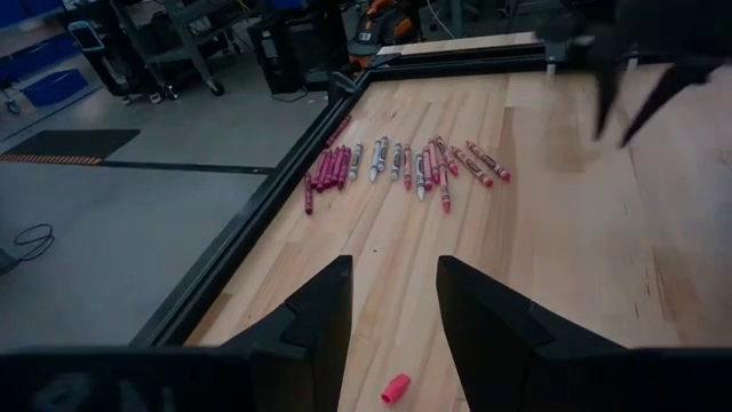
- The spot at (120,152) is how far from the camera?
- I'd say 111.8in.
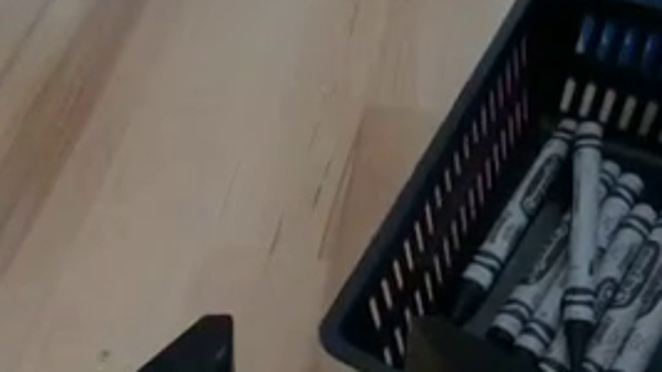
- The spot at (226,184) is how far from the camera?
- I'd say 11.7in.
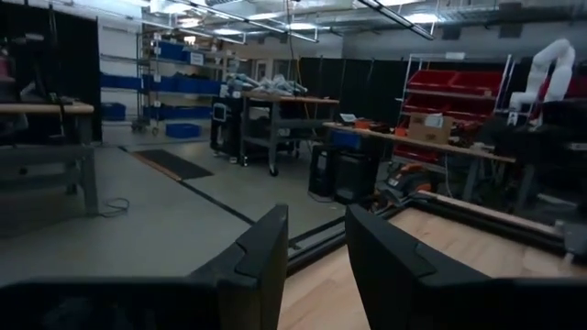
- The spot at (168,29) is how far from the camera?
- I'd say 200.1in.
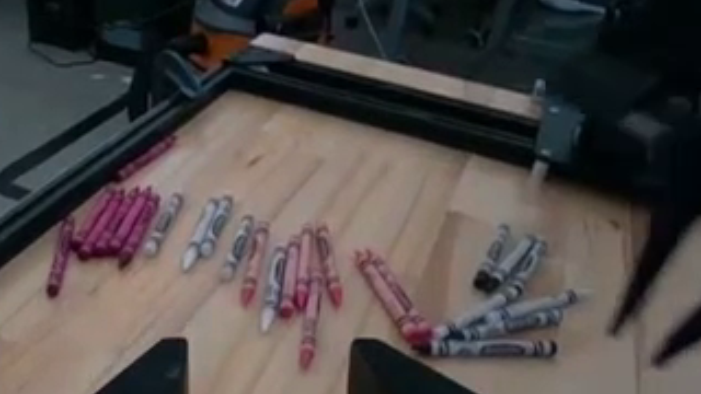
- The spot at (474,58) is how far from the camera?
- I'd say 127.7in.
